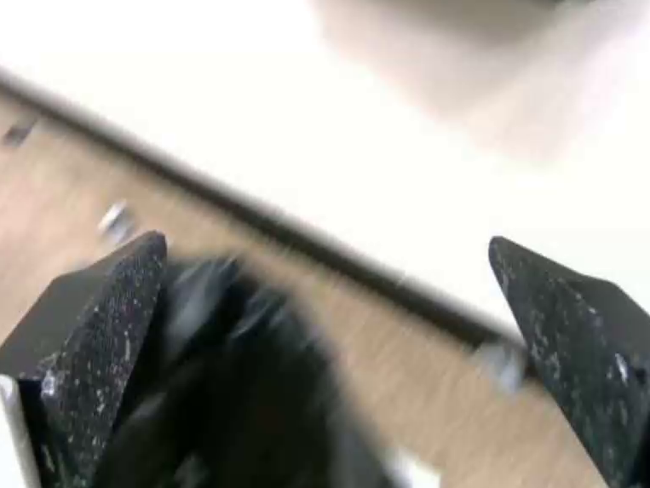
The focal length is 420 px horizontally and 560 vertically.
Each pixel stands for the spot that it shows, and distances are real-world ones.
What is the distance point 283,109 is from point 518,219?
0.290 meters

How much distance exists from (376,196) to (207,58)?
0.260 m

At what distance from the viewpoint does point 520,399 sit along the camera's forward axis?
57.6cm

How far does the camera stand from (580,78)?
1.160 feet

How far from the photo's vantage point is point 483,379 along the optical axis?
1.926 ft

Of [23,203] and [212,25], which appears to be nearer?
[212,25]

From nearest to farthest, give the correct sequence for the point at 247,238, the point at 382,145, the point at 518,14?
1. the point at 518,14
2. the point at 382,145
3. the point at 247,238

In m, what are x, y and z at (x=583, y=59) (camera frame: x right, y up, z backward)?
(0.212, 0.114, -0.345)

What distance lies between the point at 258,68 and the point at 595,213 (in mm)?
382

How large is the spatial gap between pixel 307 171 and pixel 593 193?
1.053ft

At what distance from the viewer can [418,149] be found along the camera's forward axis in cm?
46.2

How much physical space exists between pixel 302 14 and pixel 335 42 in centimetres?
4.2

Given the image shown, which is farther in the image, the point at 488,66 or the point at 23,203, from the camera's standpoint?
the point at 23,203

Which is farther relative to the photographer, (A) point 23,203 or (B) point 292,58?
(A) point 23,203

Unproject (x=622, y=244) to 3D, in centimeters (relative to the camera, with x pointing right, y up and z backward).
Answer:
(28.8, 0.0, -41.6)

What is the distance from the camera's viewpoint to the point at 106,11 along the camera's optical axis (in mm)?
565

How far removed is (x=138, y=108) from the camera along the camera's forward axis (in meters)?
0.654

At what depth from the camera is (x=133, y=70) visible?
607mm

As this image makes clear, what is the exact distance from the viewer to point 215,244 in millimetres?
703

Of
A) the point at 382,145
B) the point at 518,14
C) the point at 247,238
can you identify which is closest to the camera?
the point at 518,14

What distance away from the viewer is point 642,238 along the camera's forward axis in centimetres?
40.5

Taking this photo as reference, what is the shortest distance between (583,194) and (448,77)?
154 mm

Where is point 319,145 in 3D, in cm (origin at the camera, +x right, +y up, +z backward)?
(-0.9, 9.5, -52.5)
